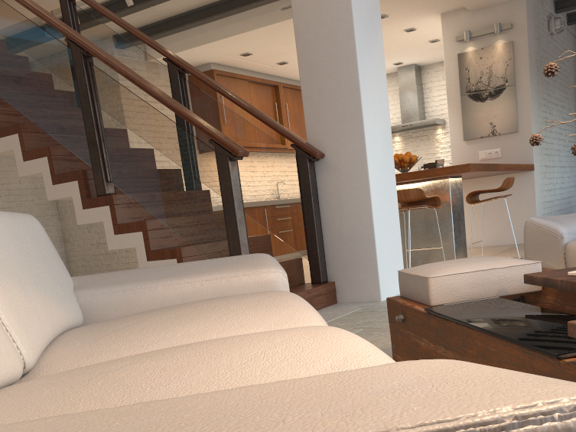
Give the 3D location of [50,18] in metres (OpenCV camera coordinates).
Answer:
(-1.50, -1.21, 4.63)

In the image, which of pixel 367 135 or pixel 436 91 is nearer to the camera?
pixel 367 135

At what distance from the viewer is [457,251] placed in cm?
649

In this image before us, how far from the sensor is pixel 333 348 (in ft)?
3.32

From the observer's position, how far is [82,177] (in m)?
4.60

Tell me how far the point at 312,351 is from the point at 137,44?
8.28 m

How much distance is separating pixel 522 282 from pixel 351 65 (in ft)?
8.87

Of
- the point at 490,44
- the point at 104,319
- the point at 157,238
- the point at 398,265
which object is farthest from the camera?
the point at 490,44

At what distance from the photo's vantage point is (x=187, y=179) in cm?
418

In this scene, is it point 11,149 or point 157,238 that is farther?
point 11,149

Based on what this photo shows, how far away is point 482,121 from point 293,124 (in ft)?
12.4

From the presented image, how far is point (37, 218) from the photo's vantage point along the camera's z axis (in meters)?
9.32

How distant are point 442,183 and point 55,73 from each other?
3521 mm

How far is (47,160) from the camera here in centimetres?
476

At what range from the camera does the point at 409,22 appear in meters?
8.81

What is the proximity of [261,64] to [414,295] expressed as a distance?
8245mm

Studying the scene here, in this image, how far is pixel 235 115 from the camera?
16.6 feet

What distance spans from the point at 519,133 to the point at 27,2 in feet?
18.3

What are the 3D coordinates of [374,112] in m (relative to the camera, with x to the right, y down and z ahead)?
(0.59, -0.68, 4.74)

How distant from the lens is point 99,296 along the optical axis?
7.16 ft

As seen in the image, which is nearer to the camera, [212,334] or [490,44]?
[212,334]

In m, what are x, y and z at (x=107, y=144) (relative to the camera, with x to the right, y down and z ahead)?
(-1.15, -0.44, 4.51)

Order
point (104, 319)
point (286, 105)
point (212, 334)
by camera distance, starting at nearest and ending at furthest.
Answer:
point (212, 334) → point (104, 319) → point (286, 105)
